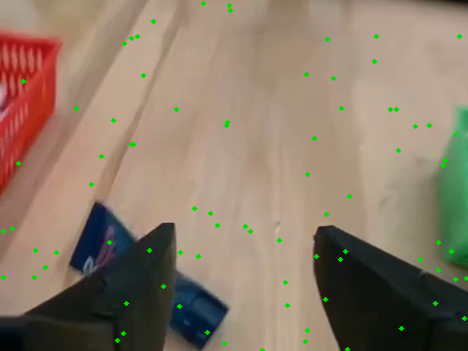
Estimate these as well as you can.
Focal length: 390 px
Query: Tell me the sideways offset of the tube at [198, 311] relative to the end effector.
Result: 1.3 centimeters left
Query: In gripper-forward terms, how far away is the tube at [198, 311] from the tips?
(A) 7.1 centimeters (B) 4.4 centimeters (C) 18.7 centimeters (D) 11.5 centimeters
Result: A
